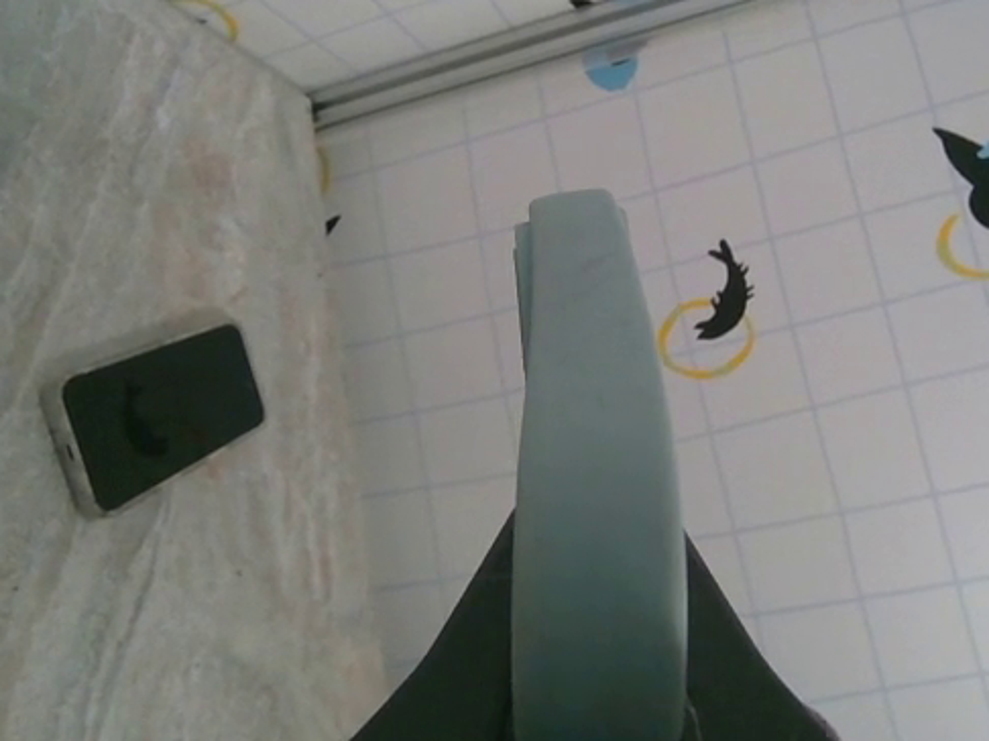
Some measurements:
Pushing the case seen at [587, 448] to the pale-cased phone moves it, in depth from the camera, farther
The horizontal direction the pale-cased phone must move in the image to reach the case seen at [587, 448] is right.
